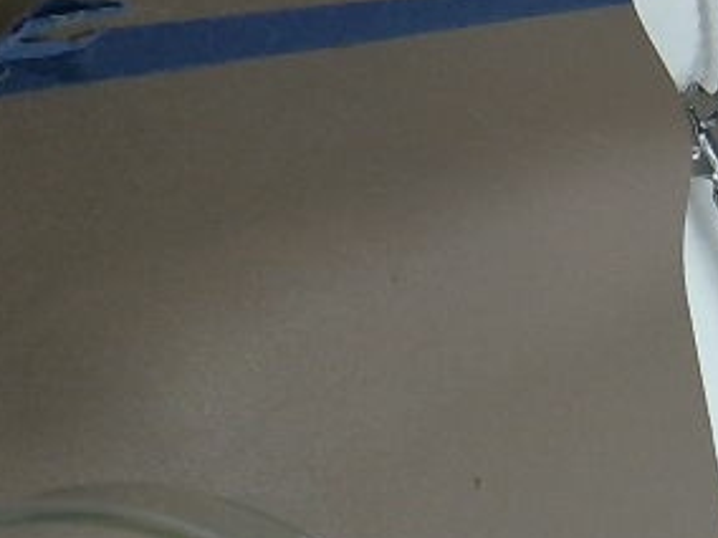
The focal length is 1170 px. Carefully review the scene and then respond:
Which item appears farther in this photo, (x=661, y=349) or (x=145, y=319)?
(x=661, y=349)

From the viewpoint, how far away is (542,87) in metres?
0.334

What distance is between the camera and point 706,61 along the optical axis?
60.0cm

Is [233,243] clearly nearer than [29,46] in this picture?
No

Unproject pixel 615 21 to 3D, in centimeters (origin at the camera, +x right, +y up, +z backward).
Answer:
(7.9, 7.7, -36.1)

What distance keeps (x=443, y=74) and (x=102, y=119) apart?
0.103m

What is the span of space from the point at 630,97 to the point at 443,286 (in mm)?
105

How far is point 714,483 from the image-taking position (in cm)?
38.1

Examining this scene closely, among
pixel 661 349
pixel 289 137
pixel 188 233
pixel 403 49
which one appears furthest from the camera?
pixel 661 349

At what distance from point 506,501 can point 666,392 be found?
0.083 m

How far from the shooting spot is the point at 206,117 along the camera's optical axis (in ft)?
0.834

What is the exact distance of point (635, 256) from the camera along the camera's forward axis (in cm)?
36.0

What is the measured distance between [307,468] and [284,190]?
0.208 feet

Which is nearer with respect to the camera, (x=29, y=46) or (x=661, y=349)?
(x=29, y=46)

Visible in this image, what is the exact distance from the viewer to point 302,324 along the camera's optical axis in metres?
0.268

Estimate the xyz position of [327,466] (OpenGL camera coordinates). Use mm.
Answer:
(-7, -45, -270)

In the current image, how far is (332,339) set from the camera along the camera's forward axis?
274mm

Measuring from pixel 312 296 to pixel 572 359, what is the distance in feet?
0.325

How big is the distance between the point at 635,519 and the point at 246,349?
0.155 meters

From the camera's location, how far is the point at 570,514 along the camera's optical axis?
33.0 centimetres

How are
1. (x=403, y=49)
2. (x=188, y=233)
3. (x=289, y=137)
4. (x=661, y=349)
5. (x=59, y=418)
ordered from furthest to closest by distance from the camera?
(x=661, y=349) → (x=403, y=49) → (x=289, y=137) → (x=188, y=233) → (x=59, y=418)

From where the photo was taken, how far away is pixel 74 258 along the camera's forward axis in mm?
231

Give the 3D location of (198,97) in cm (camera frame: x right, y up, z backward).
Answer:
(-3.4, 3.7, -25.3)
